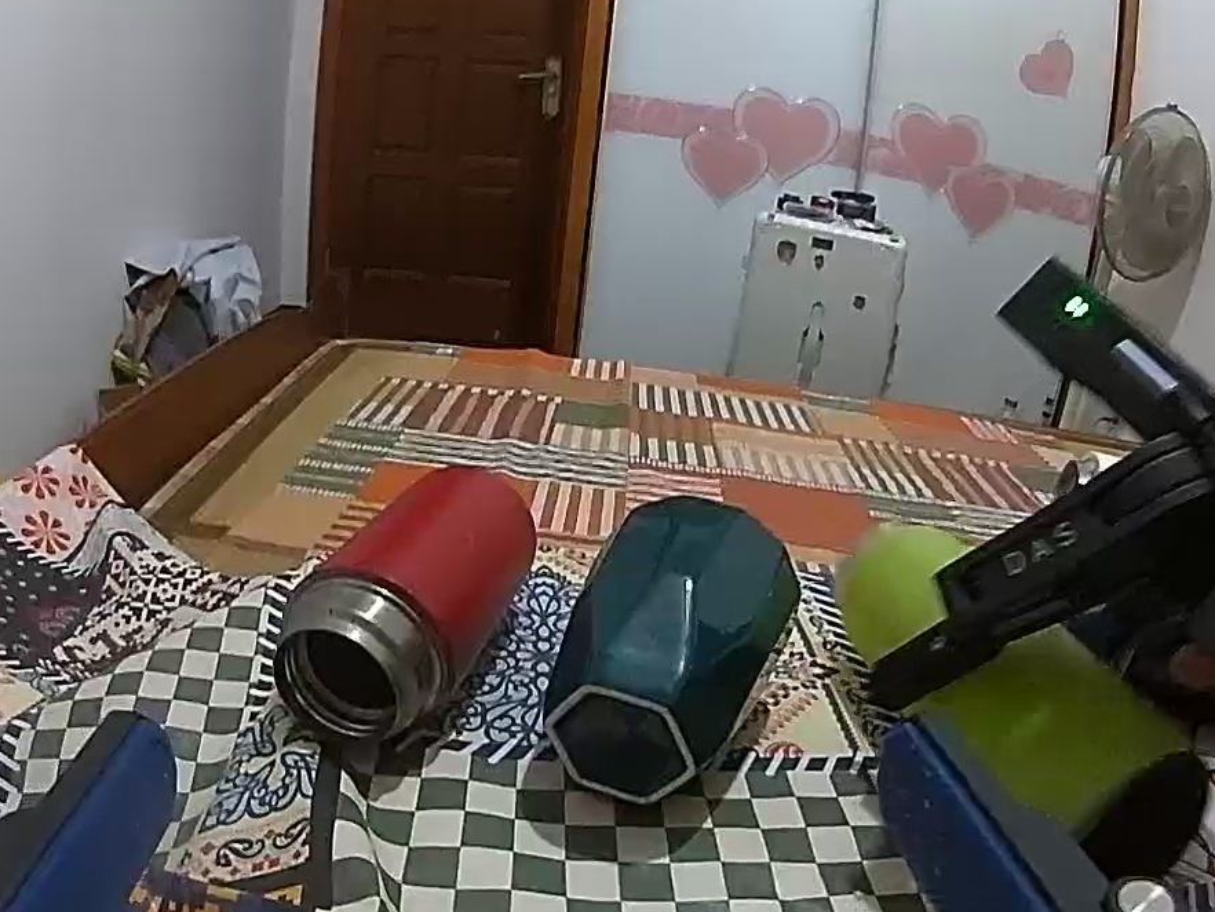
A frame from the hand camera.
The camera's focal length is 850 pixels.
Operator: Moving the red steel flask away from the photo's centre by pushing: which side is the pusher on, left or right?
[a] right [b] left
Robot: [a] right
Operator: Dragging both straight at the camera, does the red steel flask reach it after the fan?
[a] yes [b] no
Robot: [b] no
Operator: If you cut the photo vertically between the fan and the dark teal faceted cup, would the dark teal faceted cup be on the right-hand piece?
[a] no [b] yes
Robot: [a] no
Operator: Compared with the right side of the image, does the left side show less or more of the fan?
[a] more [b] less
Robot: [b] less
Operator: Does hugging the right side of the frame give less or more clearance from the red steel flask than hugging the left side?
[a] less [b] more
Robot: [b] more
